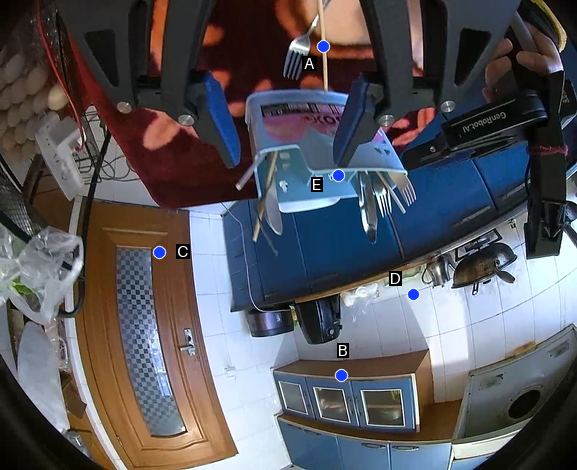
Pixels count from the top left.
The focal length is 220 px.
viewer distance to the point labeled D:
106.4 centimetres
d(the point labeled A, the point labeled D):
126.7 centimetres
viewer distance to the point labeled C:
129.4 centimetres
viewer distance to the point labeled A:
19.6 centimetres
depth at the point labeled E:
29.8 centimetres
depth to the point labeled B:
104.5 centimetres
